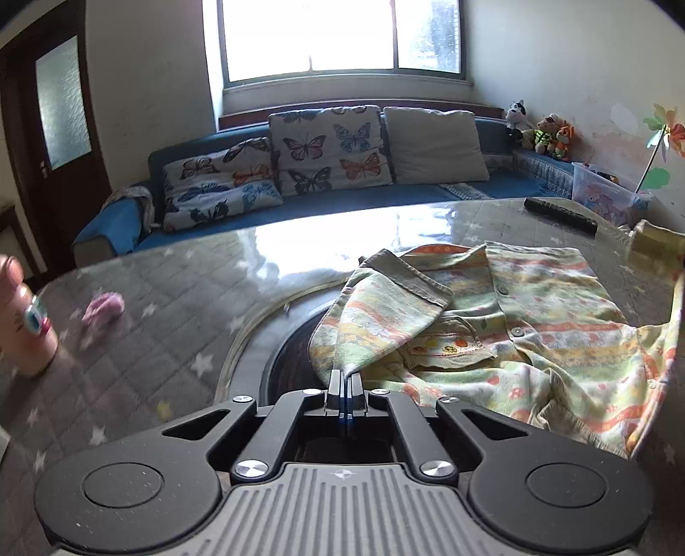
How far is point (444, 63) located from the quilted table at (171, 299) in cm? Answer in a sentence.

I get 293.4 centimetres.

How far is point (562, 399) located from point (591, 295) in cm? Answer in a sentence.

I get 21.0 centimetres.

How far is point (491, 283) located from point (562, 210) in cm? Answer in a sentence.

I get 34.2 centimetres.

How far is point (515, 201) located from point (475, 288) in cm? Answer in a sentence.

I get 37.5 centimetres.

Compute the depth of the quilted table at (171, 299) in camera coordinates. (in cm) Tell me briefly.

Around 35.7 centimetres.

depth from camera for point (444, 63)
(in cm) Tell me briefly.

212.0 centimetres, roughly.

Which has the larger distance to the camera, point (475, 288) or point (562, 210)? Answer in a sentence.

I'd go with point (562, 210).

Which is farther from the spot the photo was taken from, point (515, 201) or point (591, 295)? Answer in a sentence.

That would be point (515, 201).

